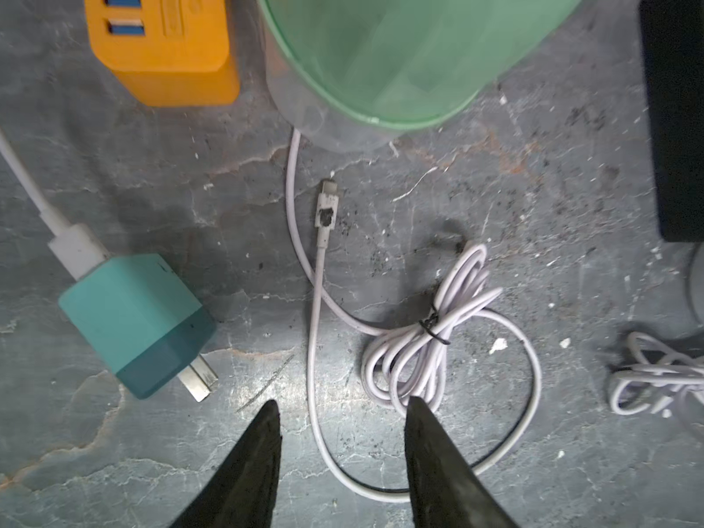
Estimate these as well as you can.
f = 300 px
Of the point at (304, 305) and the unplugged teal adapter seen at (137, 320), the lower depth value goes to the unplugged teal adapter seen at (137, 320).
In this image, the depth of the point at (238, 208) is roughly 0.15 m.
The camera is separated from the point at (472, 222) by 0.18 m.
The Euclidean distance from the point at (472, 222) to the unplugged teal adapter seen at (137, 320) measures 0.17 m.
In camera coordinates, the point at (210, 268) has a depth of 0.15 m.
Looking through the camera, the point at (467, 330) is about 0.19 m away.
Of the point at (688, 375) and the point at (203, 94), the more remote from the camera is the point at (688, 375).
